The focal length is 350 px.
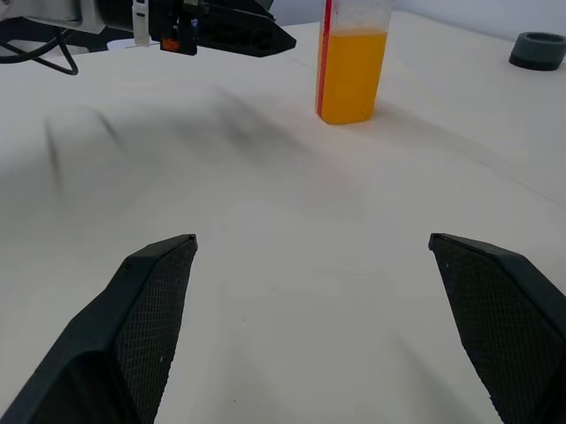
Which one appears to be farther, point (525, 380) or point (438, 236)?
point (438, 236)

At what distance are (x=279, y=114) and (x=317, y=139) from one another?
0.06m

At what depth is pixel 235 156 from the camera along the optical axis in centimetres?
30.5

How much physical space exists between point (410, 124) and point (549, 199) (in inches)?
5.53

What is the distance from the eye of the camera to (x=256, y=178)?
28.0 centimetres

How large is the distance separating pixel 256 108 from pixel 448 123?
200mm

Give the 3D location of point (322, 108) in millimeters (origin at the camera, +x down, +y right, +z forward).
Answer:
(-103, 45, 347)

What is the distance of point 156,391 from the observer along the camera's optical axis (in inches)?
2.84

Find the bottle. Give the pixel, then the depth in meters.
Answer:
[352,58], 0.315 meters

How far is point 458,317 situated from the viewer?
8.8 cm

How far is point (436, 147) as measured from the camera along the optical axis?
1.035 feet

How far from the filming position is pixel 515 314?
2.64 inches

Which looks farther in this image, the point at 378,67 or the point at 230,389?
the point at 378,67

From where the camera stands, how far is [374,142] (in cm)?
32.4

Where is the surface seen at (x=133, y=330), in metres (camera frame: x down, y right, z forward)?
(0.022, -0.026, 0.063)

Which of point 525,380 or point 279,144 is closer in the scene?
point 525,380

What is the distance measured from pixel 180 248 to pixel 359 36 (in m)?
0.28

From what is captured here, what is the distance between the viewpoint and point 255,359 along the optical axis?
156mm
